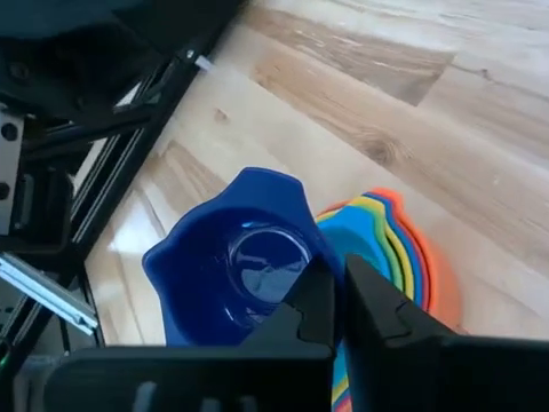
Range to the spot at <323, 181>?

27.0 centimeters

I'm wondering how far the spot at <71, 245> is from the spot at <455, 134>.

47.0 centimeters

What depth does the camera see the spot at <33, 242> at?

14.7 centimeters

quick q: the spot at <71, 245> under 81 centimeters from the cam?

yes

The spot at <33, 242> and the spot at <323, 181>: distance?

18.0 centimeters

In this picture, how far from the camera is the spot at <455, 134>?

21.2 centimeters

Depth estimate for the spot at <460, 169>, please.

20.5 centimeters

